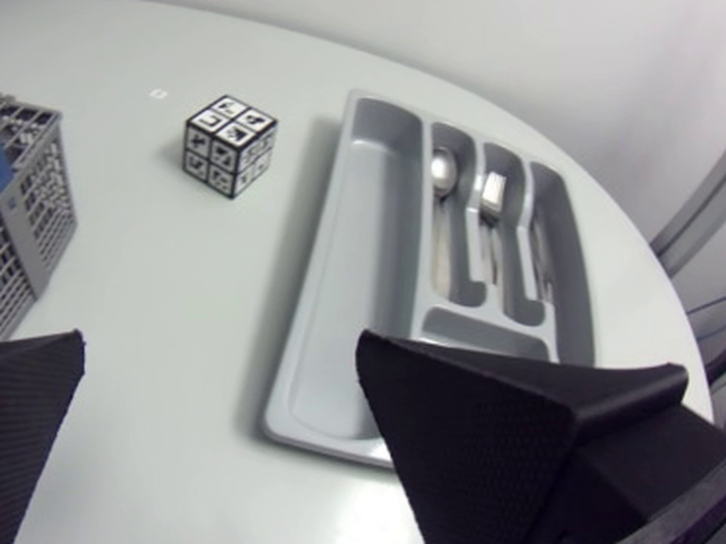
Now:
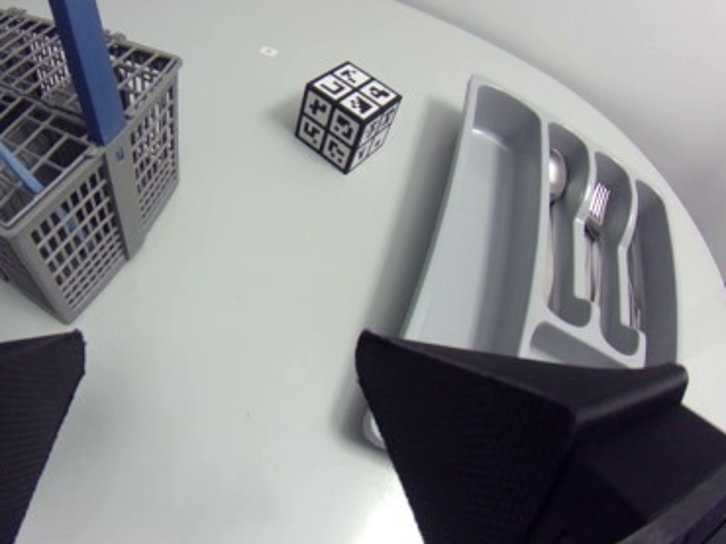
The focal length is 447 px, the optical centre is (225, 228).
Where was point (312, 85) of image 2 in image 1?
[191, 121]
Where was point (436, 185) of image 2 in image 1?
[322, 198]
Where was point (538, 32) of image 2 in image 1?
[425, 39]
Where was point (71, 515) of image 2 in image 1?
hidden
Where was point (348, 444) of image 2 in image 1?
[258, 445]
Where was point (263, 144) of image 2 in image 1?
[154, 181]
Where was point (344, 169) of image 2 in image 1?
[230, 195]
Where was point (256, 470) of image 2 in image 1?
[171, 476]
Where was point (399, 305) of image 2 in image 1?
[291, 312]
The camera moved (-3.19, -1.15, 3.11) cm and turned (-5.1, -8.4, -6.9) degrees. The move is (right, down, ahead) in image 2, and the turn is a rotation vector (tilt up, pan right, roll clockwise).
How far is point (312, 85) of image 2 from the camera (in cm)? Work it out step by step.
In image 1: (191, 121)
Lens distortion: too large to triangulate
Depth: about 34.2 cm
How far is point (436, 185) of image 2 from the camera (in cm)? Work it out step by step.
In image 1: (322, 198)
Lens distortion: too large to triangulate
Depth: about 36.9 cm
